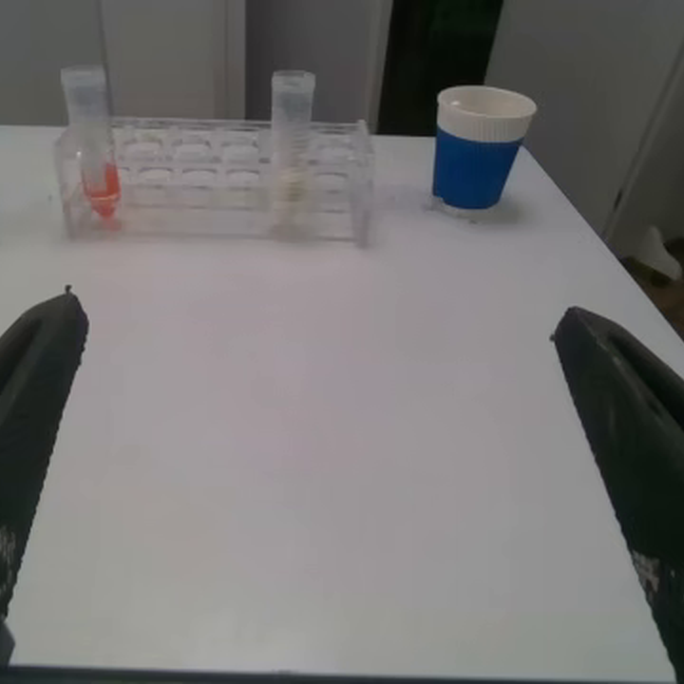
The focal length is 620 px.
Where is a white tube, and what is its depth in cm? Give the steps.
Location: (289, 130)
Edge pixels: (289, 238), (293, 71)
Apparent size = sqrt((293 - 289)**2 + (238 - 71)**2) = 167 px
True size ~ 12.1 cm
Depth = focal length * true size / apparent size = 620 * 12.1 / 167 = 44.9 cm
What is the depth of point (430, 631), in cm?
25.0
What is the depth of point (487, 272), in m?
0.458
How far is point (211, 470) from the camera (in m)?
0.312
